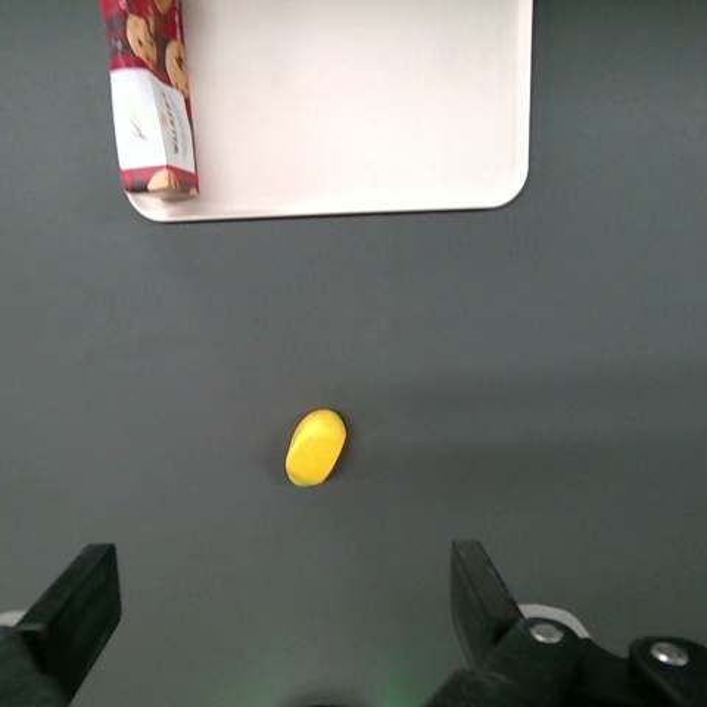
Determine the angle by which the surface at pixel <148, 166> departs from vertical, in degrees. about 89 degrees
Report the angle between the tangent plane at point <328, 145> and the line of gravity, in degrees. about 90 degrees
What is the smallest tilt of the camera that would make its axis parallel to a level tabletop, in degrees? about 78 degrees
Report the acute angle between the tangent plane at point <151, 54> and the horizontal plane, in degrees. about 72 degrees
